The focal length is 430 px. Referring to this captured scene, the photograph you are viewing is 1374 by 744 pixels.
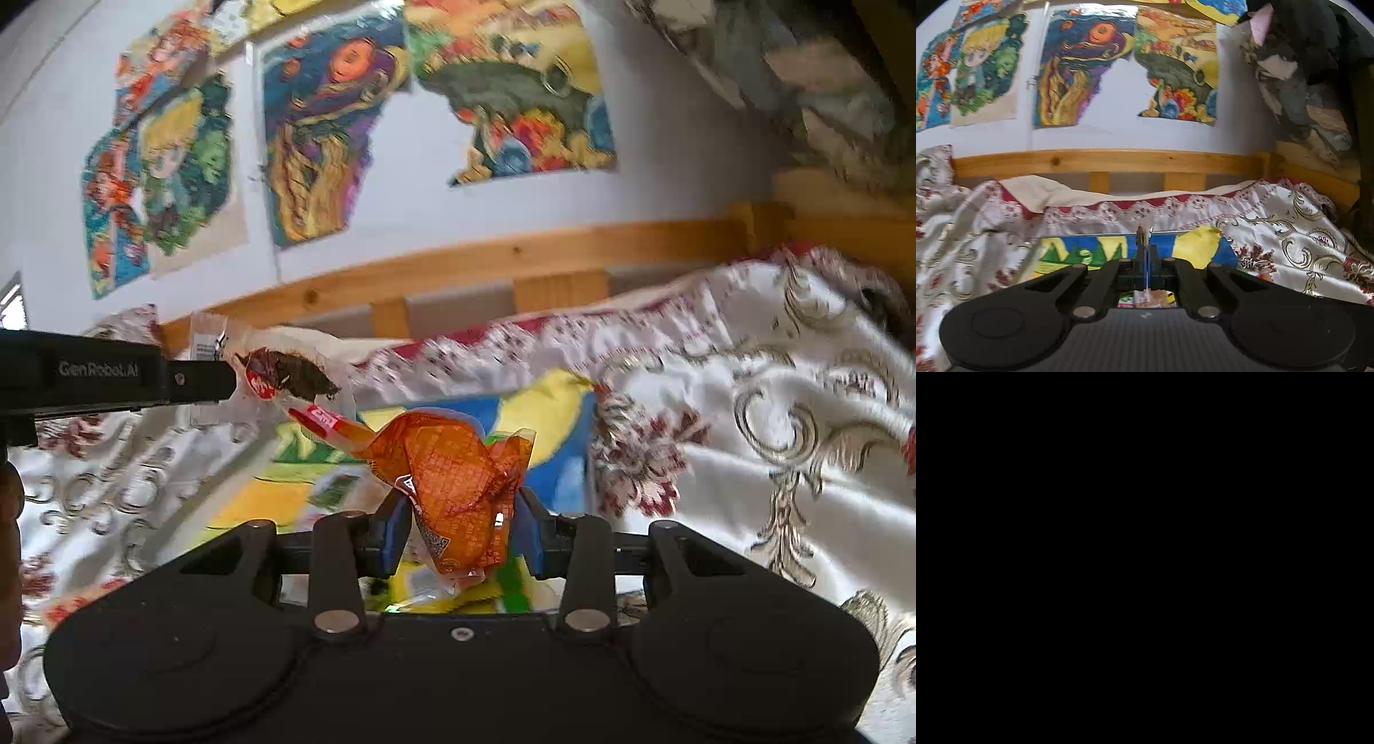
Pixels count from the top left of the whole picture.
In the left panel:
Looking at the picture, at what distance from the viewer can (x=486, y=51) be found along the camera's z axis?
47.2 cm

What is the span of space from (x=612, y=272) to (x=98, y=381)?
0.520 m

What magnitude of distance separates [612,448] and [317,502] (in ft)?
0.756

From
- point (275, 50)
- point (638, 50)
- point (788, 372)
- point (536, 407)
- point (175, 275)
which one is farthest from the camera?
point (175, 275)

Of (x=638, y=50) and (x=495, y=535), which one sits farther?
(x=638, y=50)

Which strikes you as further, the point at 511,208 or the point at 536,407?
the point at 511,208

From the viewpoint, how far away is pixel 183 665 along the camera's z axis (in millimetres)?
38

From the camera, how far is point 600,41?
0.438m

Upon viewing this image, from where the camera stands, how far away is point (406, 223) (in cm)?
57.5

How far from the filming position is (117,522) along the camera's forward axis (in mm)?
303

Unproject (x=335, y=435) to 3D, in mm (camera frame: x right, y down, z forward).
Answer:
(-50, 16, 160)

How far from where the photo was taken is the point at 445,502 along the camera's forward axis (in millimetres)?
130

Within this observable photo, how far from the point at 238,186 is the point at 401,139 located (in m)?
0.291

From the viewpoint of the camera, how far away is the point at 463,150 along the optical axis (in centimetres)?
53.1

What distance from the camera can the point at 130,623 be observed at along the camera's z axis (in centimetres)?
4.3

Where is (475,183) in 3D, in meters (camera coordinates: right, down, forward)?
(0.016, -0.293, 0.545)

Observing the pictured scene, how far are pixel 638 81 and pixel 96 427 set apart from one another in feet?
2.924
